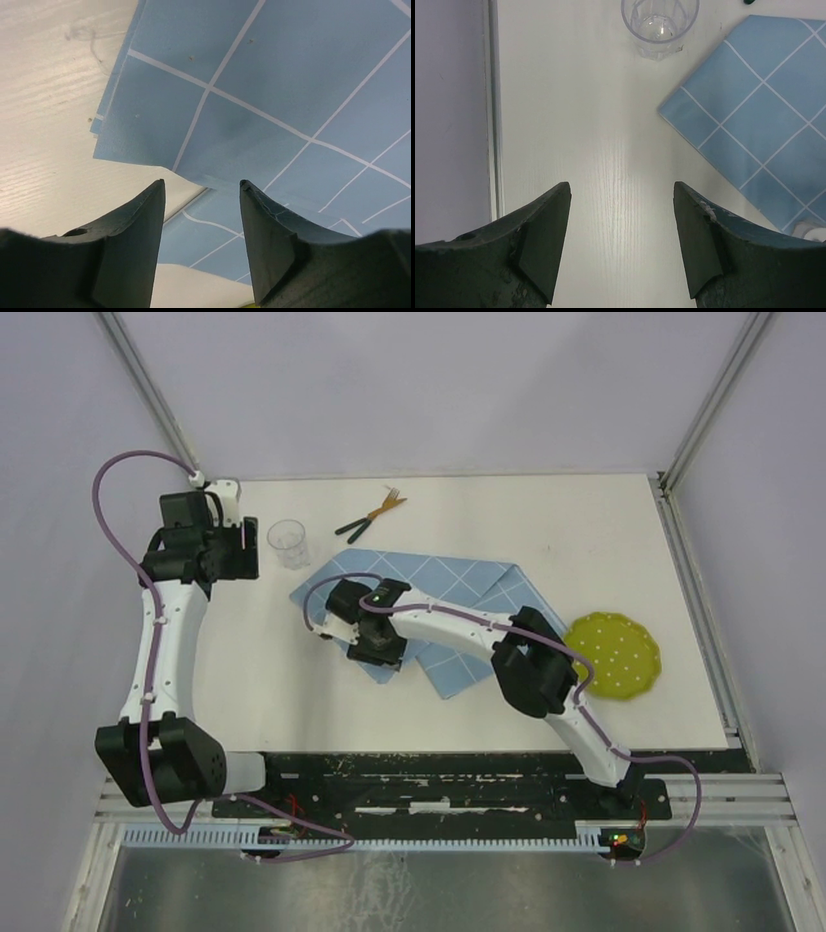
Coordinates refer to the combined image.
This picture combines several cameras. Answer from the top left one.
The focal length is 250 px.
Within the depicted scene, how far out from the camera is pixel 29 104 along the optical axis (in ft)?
0.412

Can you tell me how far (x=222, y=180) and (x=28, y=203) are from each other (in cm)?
13.6

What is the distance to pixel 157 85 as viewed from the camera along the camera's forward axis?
13.3 cm

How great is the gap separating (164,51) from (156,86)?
0.019 metres

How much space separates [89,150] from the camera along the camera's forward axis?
15.1 cm

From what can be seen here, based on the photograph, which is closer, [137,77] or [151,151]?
[137,77]

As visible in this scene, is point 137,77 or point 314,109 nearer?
point 137,77

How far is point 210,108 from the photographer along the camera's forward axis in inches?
5.84

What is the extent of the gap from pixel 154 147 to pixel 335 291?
129mm

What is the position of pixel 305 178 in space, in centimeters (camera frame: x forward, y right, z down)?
(21.1, 8.5, 2.0)

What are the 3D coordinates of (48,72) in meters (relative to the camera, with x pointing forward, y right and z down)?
(0.118, -0.074, -0.039)

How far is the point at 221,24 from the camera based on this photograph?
0.392 ft

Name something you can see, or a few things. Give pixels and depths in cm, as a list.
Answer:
- cloth [270, 77]: 14.3 cm

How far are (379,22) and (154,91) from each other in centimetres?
12.7

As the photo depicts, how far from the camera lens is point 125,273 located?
74 mm

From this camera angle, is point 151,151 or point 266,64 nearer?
point 266,64

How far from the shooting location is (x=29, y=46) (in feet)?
0.359

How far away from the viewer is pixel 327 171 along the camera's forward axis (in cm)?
21.1
